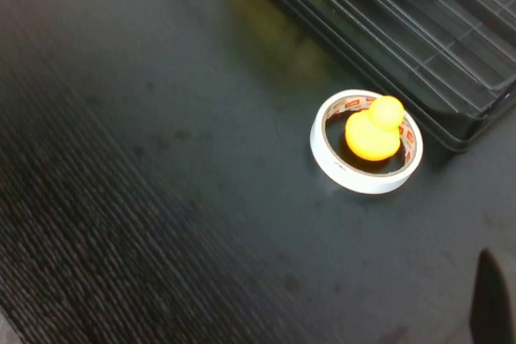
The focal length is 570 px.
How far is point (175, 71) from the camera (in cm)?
47.6
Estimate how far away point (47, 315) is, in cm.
34.9
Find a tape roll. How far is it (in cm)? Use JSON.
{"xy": [361, 181], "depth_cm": 44.2}
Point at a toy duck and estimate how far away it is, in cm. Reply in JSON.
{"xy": [372, 133], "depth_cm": 45.8}
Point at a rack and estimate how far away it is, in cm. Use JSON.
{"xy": [450, 23], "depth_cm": 57.6}
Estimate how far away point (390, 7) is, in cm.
56.5
